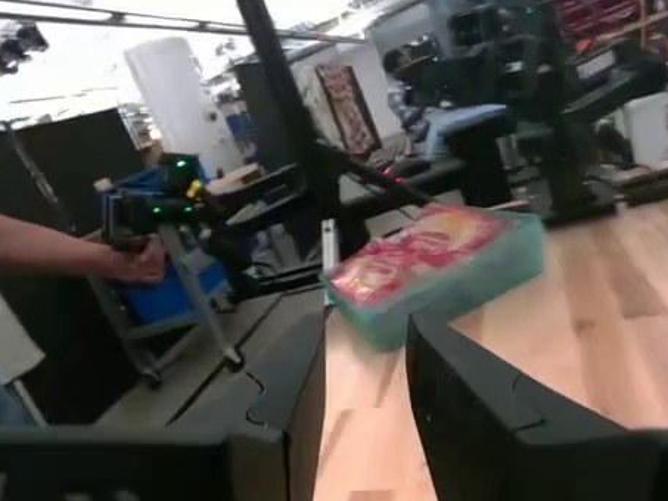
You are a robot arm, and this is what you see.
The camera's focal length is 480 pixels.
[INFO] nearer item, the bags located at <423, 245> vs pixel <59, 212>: the bags located at <423, 245>
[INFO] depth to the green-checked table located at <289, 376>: not in the image
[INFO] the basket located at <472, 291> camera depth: 568 mm
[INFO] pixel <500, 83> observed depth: 569 mm
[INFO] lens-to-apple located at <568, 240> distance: not visible
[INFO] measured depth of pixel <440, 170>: 1125 mm
